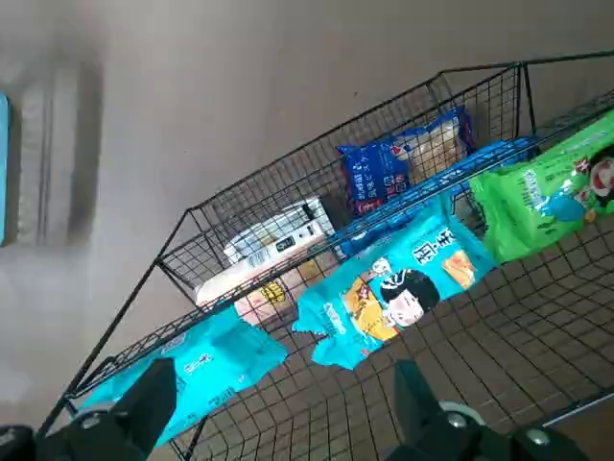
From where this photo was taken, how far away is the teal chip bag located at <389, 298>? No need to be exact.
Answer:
roughly 20 cm
